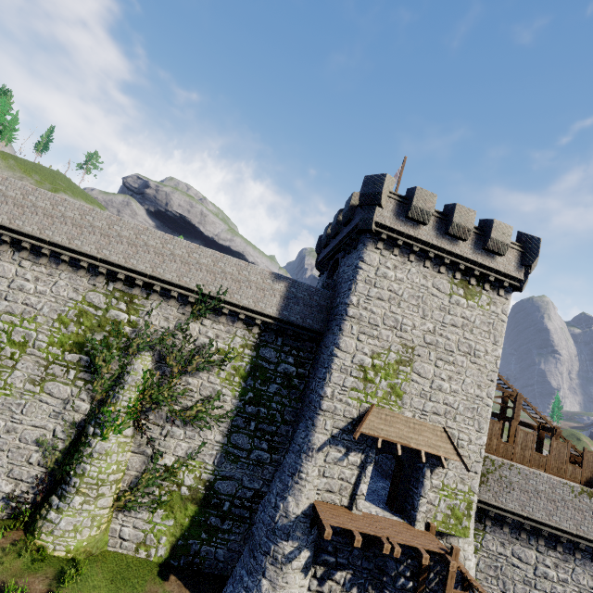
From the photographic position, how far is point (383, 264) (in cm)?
1656

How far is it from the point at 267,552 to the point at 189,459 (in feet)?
19.2

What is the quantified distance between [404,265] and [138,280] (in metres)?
14.9

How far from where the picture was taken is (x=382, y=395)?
1551 centimetres

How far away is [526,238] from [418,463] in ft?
48.0

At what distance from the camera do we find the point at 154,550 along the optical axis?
15.2 meters

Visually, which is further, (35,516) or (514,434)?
(514,434)

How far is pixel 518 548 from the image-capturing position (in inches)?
685

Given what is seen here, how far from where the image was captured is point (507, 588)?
17.0m

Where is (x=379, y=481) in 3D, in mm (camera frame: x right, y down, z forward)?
(5533, 12332, 19781)

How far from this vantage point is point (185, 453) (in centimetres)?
1612

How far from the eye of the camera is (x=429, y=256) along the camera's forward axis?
16.8 metres

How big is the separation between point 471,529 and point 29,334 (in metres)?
25.4

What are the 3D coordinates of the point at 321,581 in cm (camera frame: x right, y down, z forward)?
(120, 1339, 1394)

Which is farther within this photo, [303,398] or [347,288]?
[303,398]

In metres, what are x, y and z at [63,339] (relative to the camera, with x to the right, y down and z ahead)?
(-12.42, 2.30, 15.80)

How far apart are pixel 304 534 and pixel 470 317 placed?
1413cm

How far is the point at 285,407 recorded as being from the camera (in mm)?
17422

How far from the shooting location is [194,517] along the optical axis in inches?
621

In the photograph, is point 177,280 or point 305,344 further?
point 305,344

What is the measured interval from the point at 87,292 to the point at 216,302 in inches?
275
